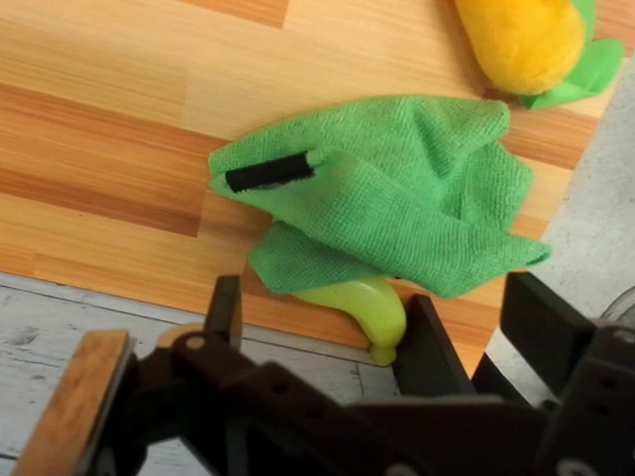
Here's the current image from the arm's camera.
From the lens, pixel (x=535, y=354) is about 5.7 inches away.
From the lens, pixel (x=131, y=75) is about 9.6 inches away.
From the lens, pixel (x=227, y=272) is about 11.2 inches away.
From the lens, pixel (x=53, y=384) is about 8.2 inches away.
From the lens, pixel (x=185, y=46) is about 9.4 inches away.
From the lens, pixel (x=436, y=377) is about 9.1 inches away.
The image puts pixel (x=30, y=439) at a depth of 3.2 inches.
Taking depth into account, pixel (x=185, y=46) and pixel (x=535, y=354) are 8.1 inches apart.
